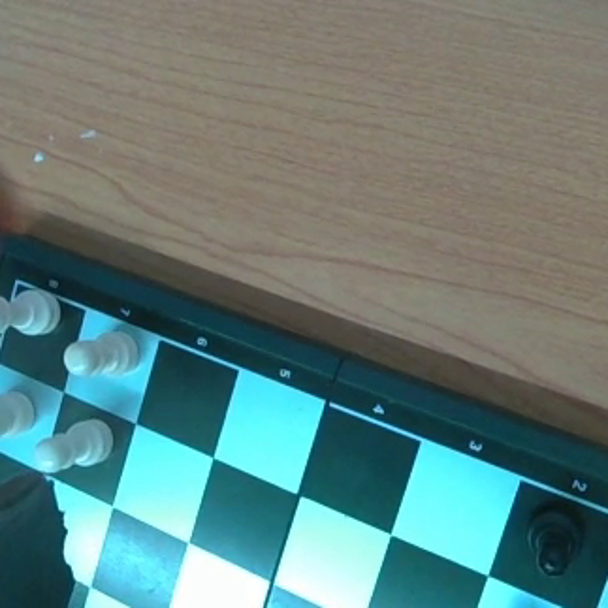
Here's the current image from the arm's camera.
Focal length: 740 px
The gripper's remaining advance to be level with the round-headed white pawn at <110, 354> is 137 mm.
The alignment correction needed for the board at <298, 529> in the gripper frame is 17 mm left and 111 mm down.
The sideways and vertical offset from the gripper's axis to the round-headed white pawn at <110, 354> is 81 mm left and 63 mm down.
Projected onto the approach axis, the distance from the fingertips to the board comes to 108 mm.
